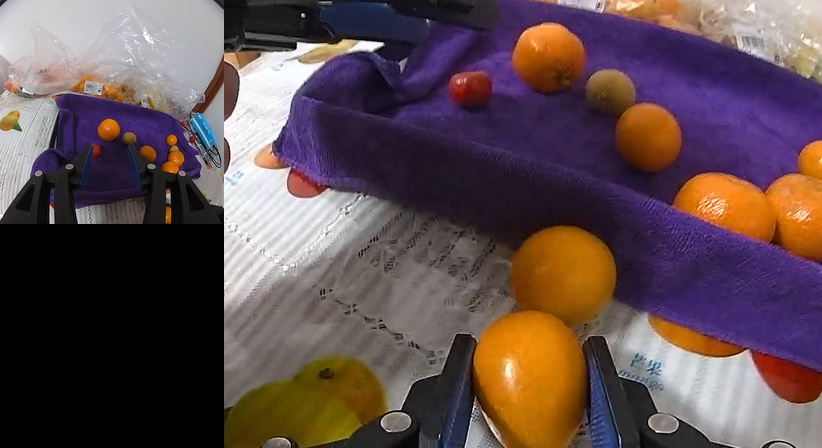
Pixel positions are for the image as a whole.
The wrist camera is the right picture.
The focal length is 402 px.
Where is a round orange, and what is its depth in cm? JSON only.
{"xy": [563, 275], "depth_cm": 12.2}
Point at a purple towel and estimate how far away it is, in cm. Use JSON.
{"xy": [750, 116], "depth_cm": 23.5}
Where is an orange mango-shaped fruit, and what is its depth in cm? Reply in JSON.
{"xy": [530, 385], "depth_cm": 9.5}
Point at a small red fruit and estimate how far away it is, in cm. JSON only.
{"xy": [470, 87], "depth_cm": 20.9}
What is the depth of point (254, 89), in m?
0.272
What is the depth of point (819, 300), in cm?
10.8
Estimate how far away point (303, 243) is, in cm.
16.1
